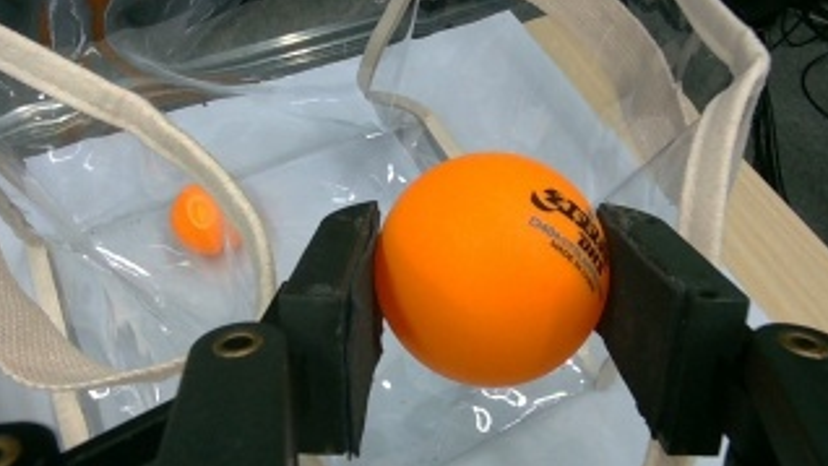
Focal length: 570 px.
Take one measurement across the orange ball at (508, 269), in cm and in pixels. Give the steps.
Physical size ≈ 3.6 cm
Endpoints: (376, 269), (607, 269)
Size in pixels = 607 - 376 = 231 px
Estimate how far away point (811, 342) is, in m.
0.069
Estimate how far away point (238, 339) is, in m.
0.071
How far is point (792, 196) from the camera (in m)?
1.206
